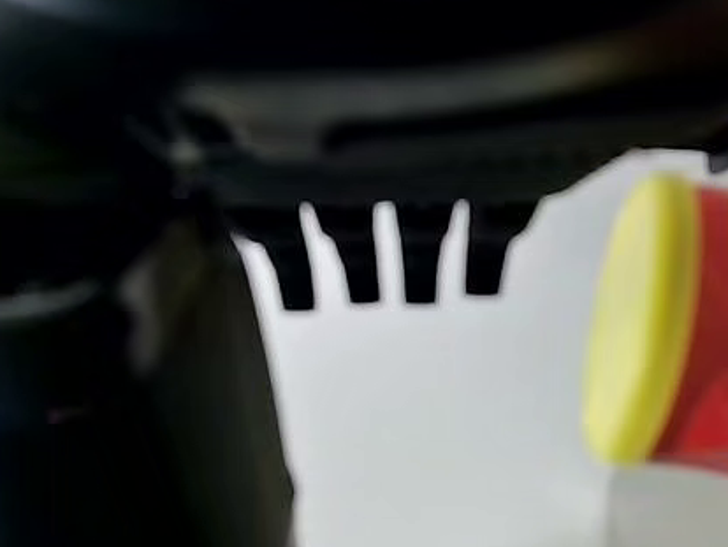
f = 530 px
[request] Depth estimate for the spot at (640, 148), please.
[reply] 2.8 inches
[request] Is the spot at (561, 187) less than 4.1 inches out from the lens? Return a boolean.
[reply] true
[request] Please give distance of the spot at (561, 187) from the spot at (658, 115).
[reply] 0.8 inches
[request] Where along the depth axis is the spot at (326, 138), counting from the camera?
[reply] 2.7 inches
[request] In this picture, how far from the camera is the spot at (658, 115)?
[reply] 2.5 inches
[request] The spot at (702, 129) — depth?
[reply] 2.7 inches
